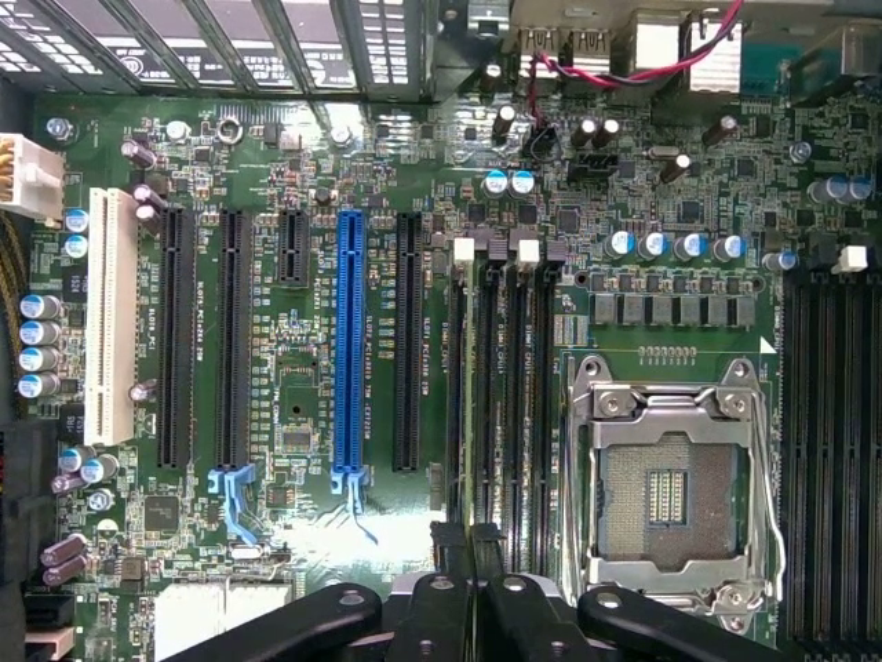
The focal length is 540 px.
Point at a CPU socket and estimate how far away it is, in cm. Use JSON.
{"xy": [669, 482], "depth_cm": 19.7}
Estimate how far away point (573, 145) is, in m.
0.198
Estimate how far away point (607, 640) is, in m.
0.092
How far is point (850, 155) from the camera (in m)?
0.204
